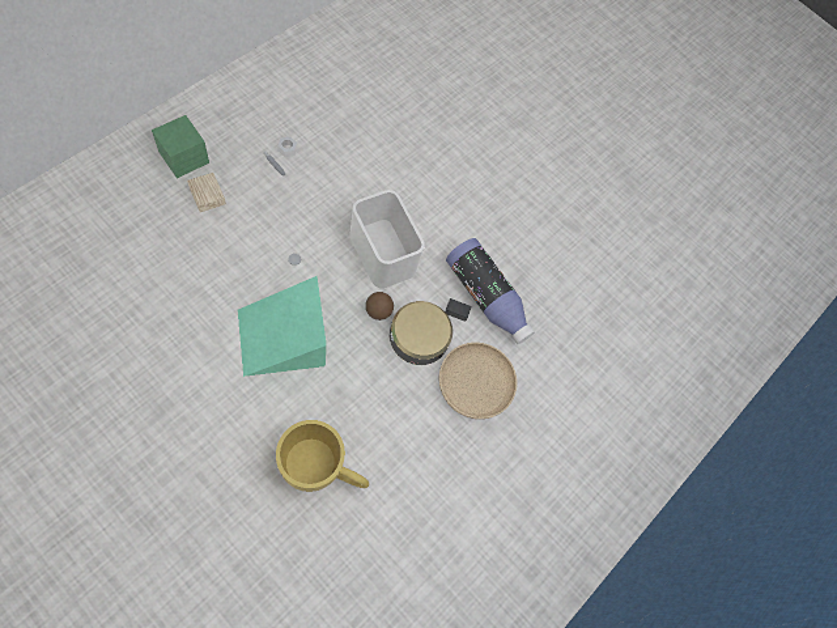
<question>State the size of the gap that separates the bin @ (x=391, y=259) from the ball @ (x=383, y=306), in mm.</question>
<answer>16 millimetres</answer>
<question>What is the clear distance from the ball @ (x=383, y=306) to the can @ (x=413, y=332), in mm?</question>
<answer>6 millimetres</answer>
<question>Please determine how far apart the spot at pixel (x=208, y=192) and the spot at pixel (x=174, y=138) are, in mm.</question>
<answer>88 millimetres</answer>
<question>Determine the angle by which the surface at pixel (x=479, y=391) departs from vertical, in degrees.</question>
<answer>90 deg</answer>
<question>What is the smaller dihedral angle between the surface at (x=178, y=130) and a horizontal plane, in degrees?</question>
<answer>0 deg</answer>
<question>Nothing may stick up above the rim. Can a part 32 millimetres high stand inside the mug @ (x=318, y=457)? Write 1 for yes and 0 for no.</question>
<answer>1</answer>
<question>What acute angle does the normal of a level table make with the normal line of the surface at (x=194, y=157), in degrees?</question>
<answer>90 deg</answer>
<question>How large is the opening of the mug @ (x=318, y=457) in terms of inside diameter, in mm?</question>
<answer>72 millimetres</answer>
